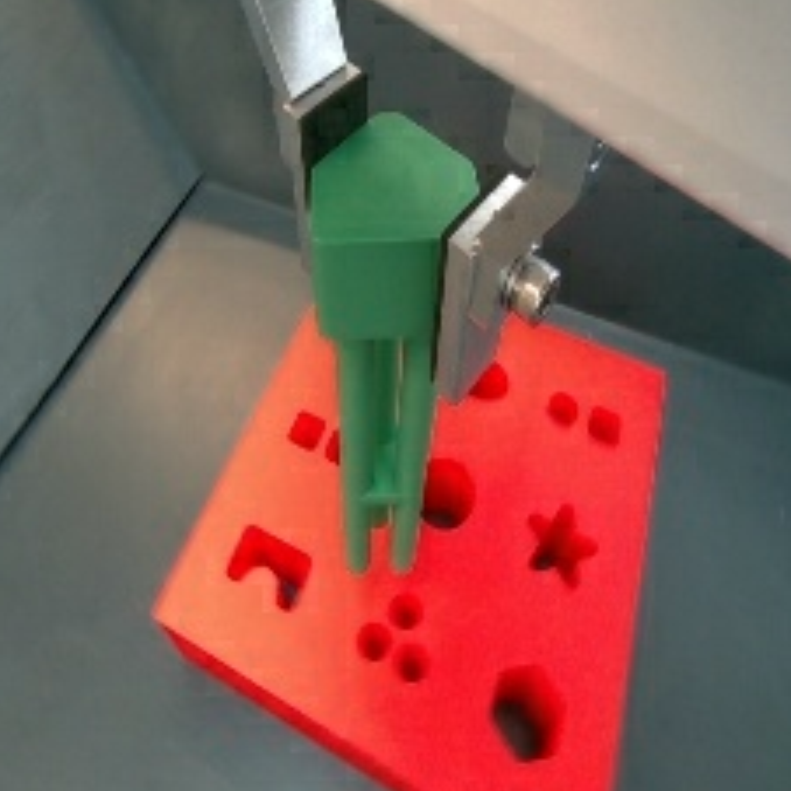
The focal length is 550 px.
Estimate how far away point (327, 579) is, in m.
0.289
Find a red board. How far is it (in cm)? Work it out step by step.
Position in the image: (484, 684)
Endpoints: (188, 549), (636, 608)
Apparent span = √((636 − 188)² + (608 − 549)²) = 452 px
Real span ≈ 23.7 cm
Depth = focal length × real span ÷ apparent span = 550 × 23.7 ÷ 452 = 28.8 cm
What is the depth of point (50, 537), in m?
0.360
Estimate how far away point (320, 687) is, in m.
0.265
